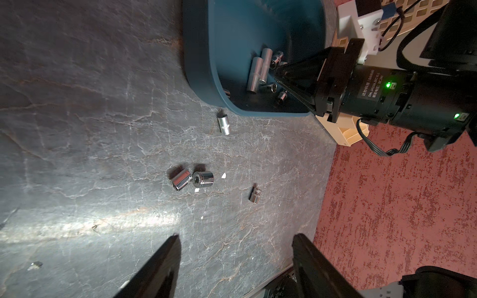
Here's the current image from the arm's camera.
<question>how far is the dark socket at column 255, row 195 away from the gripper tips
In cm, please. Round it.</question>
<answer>From the fingertips, the distance to the dark socket at column 255, row 195 comes to 22 cm.</answer>
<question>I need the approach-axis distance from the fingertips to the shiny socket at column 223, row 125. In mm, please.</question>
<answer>Ignoring sideways offset, the shiny socket at column 223, row 125 is ahead of the fingertips along the gripper's pointing direction by 154 mm.</answer>
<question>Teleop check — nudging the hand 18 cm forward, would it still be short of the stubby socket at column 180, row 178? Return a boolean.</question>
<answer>False</answer>
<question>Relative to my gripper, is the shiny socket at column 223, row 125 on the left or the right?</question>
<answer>To line up with the shiny socket at column 223, row 125, the gripper must shift left.</answer>
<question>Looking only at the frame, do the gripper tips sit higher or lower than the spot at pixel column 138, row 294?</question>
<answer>In the frame, the gripper tips appear higher than the spot at pixel column 138, row 294.</answer>
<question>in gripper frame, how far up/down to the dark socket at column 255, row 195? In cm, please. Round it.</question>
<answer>The TCP, moving up or down in the gripper frame to center on the dark socket at column 255, row 195, needs to go 12 cm down.</answer>
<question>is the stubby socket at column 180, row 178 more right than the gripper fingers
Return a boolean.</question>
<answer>False</answer>
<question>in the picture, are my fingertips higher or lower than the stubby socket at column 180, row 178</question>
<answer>The fingertips are lower in the picture.</answer>
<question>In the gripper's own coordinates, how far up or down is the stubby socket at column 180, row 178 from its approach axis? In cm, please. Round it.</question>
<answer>The gripper's vertical error to the stubby socket at column 180, row 178, expressed in its own frame, is 3 cm down.</answer>
